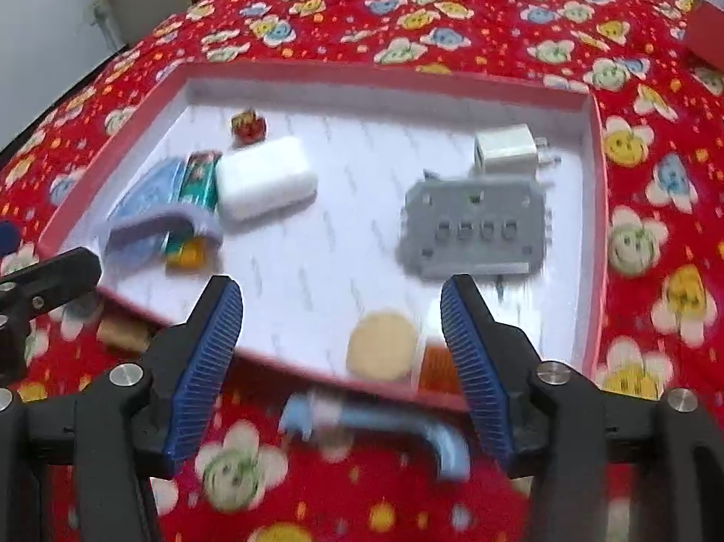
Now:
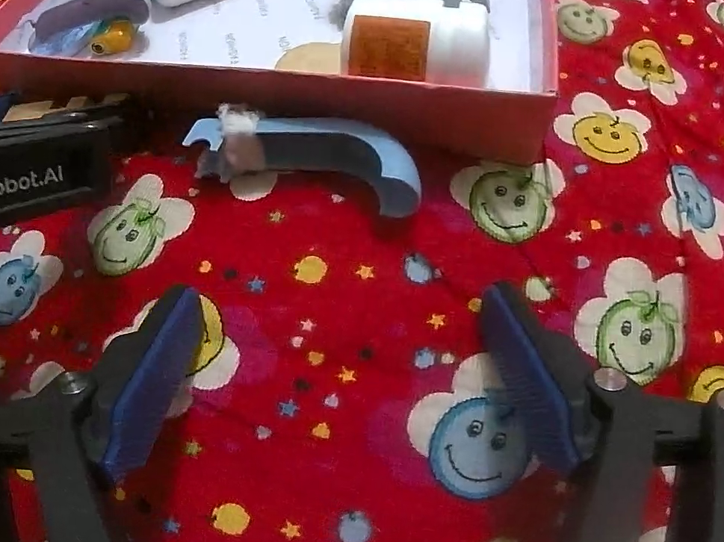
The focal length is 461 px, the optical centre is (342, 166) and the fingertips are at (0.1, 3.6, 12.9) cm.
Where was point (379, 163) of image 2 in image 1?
[439, 456]
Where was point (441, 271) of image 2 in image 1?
[481, 521]
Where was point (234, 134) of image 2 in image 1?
[320, 425]
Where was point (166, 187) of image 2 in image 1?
[262, 438]
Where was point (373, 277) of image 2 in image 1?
[429, 525]
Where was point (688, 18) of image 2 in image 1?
out of view
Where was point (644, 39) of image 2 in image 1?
[686, 267]
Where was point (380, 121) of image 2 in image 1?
[442, 413]
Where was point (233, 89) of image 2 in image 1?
[318, 380]
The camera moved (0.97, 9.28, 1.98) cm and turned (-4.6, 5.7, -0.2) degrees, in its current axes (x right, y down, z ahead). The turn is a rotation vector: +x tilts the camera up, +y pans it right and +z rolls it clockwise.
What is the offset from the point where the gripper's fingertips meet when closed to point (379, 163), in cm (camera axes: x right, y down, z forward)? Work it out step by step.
Match in image 1: (439, 456)
Lens distortion: too large to triangulate
Depth by eye ≈ 13.2 cm
Right of the camera = (x - centre x) · depth / focal length = (379 - 342) · 13.2 / 461 = 1.1 cm
Down from the camera = (y - centre y) · depth / focal length = (163 - 166) · 13.2 / 461 = -0.1 cm
From the fingertips = (right, down, depth) - fingertips = (1.1, -0.1, 13.2) - (0.1, 3.6, 12.9) = (1.0, -3.7, 0.3) cm
Between the fingers? no
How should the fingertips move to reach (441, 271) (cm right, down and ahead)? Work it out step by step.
Match in image 1: (481, 521)
Lens distortion: too large to triangulate
Depth by eye ≈ 12.4 cm
Right of the camera = (x - centre x) · depth / focal length = (441 - 342) · 12.4 / 461 = 2.7 cm
Down from the camera = (y - centre y) · depth / focal length = (271 - 166) · 12.4 / 461 = 2.8 cm
From the fingertips = (right, down, depth) - fingertips = (2.7, 2.8, 12.4) - (0.1, 3.6, 12.9) = (2.6, -0.8, -0.5) cm
Between the fingers? maybe
